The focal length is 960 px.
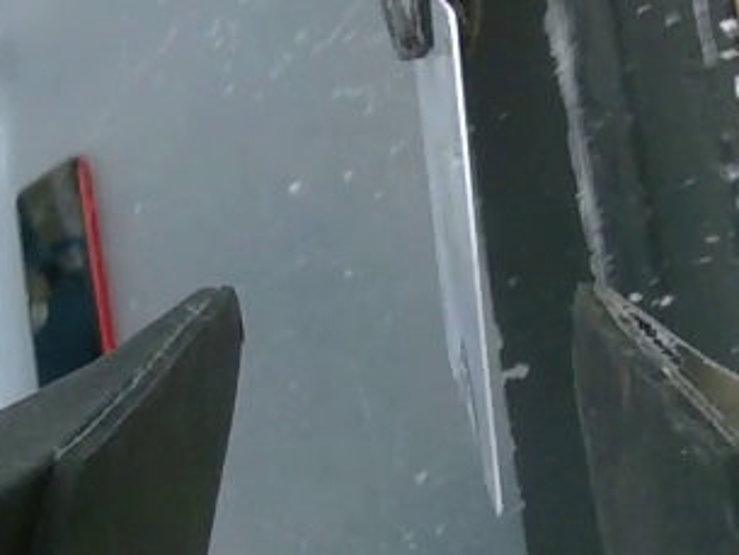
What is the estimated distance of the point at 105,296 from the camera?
53.8 centimetres

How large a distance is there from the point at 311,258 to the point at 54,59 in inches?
10.12

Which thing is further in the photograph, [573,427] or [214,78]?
[214,78]

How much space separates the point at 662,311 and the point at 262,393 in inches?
7.96

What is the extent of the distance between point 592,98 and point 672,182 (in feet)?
0.14

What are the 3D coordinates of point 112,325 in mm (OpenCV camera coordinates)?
(-141, 26, 534)

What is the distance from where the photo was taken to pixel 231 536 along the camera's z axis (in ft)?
1.54

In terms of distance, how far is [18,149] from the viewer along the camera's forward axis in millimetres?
611

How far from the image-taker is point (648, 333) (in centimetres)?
11.7

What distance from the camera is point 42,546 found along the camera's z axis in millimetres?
74

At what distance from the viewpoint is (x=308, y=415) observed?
1.420 ft

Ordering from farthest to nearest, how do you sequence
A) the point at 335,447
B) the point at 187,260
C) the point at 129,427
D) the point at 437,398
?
the point at 187,260, the point at 335,447, the point at 437,398, the point at 129,427

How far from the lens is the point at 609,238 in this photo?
0.34 metres

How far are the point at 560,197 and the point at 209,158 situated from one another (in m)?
0.20

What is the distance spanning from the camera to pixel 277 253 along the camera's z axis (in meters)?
0.45

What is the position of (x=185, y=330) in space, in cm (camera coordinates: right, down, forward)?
(-2.2, 0.6, 11.9)

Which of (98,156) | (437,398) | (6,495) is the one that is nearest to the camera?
(6,495)

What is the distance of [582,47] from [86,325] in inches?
12.84

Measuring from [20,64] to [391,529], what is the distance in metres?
0.40

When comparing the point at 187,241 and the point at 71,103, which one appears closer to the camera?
the point at 187,241

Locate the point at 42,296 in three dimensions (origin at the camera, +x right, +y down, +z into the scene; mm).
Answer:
(-192, 10, 571)

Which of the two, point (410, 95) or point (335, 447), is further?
point (335, 447)

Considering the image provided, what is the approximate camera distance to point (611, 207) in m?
0.33
